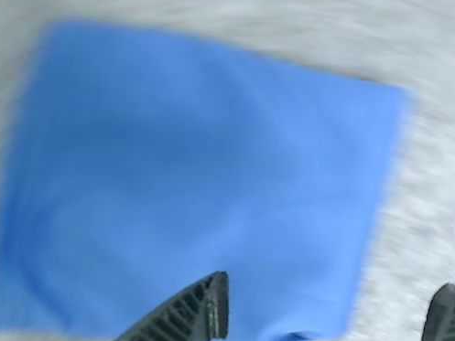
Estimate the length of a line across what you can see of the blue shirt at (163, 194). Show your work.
Actual size ≈ 20.1 cm
Endpoints: (2, 168), (372, 229)
Size in pixels = √((372 - 2)² + (229 - 168)²) = 375 px
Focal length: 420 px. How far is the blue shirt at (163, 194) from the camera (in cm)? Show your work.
Depth = focal length · actual size / size in pixels = 420 · 20.1 / 375 = 22.5 cm
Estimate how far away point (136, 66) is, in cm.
21.8
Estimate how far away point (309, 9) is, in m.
0.210
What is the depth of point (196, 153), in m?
0.220
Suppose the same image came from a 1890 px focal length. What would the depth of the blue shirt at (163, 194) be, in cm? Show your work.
Depth = focal length · actual size / size in pixels = 1890 · 20.1 / 375 = 101.3 cm
